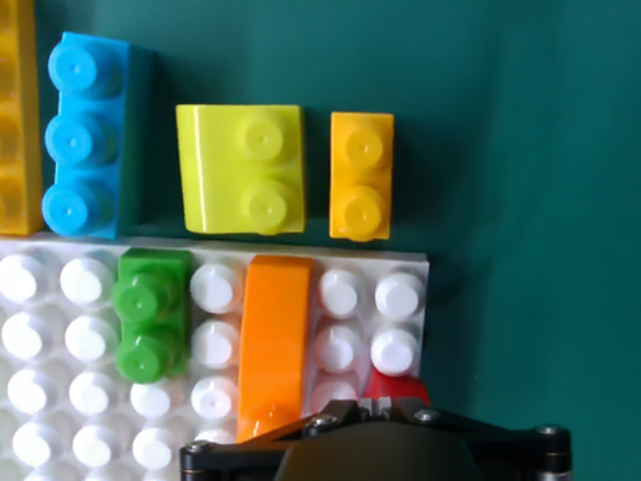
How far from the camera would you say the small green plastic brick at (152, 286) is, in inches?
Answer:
Roughly 11.6 inches.
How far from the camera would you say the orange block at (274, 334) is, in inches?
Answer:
Roughly 12.0 inches.
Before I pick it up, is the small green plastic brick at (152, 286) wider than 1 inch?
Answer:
Yes.
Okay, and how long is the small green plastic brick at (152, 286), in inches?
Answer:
Roughly 2.6 inches.
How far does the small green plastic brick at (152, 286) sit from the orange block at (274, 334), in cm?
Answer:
Roughly 6.3 centimetres.
